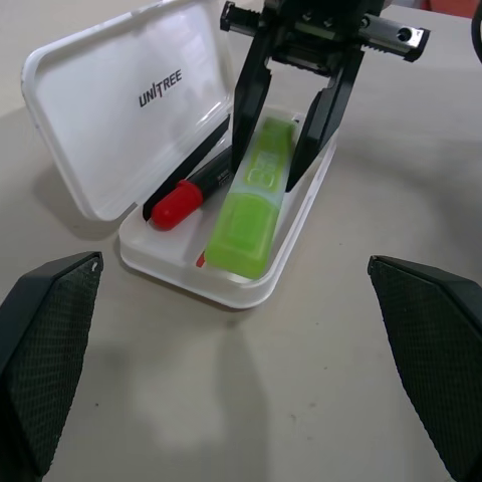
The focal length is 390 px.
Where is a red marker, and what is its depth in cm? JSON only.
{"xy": [190, 194], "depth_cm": 19.0}
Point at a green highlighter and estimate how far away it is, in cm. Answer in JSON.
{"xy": [249, 204], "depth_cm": 16.6}
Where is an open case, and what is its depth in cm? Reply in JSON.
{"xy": [190, 167], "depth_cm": 21.7}
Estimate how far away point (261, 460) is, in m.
0.132
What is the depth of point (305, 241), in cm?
20.6
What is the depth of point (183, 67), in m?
0.215
